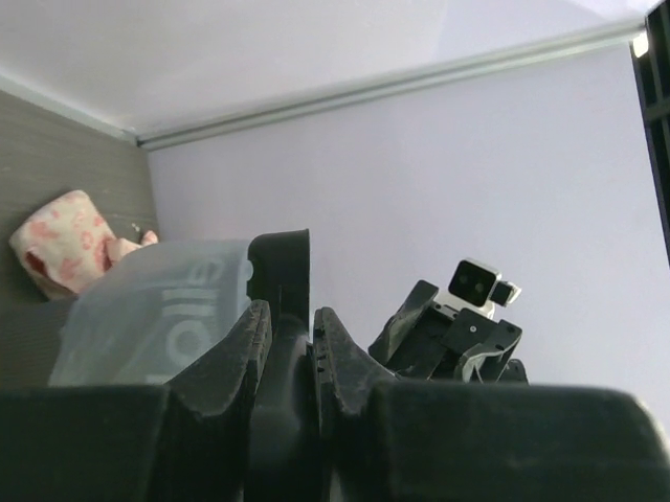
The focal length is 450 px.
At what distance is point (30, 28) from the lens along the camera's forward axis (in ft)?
1.57

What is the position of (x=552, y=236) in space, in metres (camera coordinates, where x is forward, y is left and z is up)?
(0.861, -0.395, 0.026)

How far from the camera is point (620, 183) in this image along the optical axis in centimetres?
84.9

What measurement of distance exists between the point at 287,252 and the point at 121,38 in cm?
51.7

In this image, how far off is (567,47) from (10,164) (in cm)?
90.3

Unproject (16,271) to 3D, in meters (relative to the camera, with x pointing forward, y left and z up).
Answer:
(0.506, 0.381, -0.024)

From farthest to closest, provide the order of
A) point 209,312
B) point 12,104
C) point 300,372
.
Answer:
point 12,104 → point 209,312 → point 300,372

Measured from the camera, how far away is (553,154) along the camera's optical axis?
2.811ft

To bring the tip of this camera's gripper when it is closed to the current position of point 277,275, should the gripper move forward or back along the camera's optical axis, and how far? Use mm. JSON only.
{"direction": "forward", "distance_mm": 30}

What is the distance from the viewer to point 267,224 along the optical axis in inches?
35.58

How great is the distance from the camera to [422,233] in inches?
34.65

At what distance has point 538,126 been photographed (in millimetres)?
857

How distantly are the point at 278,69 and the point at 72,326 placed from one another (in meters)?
0.52

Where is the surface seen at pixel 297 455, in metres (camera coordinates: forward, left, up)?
(0.073, 0.006, -0.033)

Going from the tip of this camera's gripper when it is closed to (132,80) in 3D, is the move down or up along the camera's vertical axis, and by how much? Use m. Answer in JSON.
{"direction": "up", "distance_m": 0.278}

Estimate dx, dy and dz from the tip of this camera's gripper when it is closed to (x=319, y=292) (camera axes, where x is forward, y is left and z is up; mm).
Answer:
(751, 16, -63)

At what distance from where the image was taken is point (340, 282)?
89.6 centimetres

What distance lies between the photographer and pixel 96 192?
701 mm

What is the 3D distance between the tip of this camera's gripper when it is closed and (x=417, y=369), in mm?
310

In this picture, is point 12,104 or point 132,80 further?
point 132,80

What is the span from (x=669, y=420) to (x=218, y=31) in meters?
0.99

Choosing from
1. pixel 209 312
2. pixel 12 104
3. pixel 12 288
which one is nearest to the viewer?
pixel 209 312

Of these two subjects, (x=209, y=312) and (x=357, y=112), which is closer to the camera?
(x=209, y=312)

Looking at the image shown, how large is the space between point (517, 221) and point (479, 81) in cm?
26.9

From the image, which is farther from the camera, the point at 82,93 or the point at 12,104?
the point at 82,93

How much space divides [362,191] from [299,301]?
736 mm

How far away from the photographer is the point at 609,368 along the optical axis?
33.85 inches
